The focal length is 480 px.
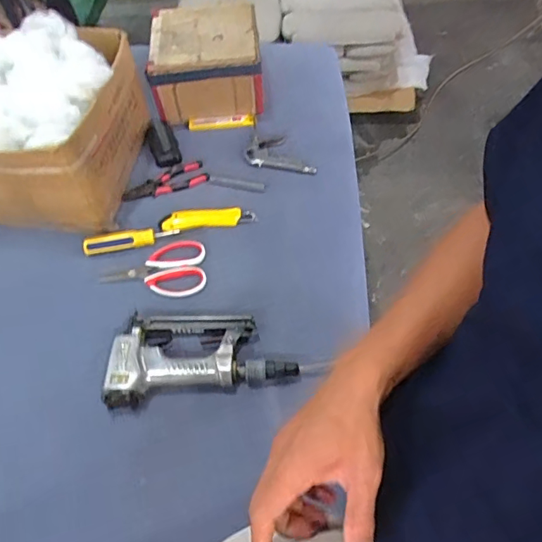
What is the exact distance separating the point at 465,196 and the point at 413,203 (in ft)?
0.665

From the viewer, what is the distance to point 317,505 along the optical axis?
415 mm

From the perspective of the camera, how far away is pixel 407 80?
1.992 m

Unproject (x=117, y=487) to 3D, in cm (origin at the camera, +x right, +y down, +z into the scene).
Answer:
(-18.8, 26.4, 59.8)

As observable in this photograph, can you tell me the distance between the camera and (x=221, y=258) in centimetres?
77.9

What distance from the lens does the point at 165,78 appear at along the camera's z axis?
33.78 inches

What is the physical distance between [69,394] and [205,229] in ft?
1.065

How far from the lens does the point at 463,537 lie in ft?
0.998

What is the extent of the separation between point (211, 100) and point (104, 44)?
8.48 inches

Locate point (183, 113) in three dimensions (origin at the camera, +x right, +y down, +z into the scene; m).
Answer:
(-0.174, -0.314, 0.933)

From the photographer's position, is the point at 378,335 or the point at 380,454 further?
the point at 378,335

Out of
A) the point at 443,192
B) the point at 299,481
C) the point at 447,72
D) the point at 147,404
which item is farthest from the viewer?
the point at 447,72

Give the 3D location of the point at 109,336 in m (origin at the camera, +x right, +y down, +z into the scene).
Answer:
(-0.237, 0.096, 0.704)

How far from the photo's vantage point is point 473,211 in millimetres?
457

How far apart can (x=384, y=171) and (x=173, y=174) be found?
122.0cm

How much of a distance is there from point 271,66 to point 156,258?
20.10 inches

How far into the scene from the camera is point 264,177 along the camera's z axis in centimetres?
86.6

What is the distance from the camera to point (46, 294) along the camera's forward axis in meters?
0.749

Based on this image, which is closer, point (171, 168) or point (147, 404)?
point (147, 404)

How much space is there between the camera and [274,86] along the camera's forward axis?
96.7 centimetres

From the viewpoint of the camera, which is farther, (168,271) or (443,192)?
(443,192)

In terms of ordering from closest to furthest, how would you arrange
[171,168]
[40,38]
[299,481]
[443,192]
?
[299,481]
[40,38]
[171,168]
[443,192]

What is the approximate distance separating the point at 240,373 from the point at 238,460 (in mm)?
108
